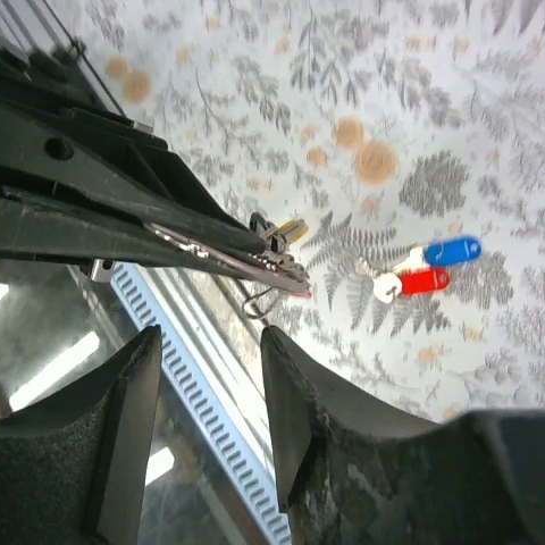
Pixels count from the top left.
Query: How far forward along the tool axis does the blue key at [455, 250] sit relative to the gripper's fingertips in cm? No need to be exact. Return JSON.
Result: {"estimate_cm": 20}
Query: Compute the distance along the gripper's forward axis from the finger tips to the red key at [433, 278]. In cm, please. No need to be exact. Return JSON.
Result: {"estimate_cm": 18}
Query: Which way should the end effector shift to line up with the red key at [433, 278], left or right? Return JSON.
Result: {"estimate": "right"}
Query: For the next grasp on the blue key at [455, 250], shift left or shift right? Return JSON.
Result: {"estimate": "right"}
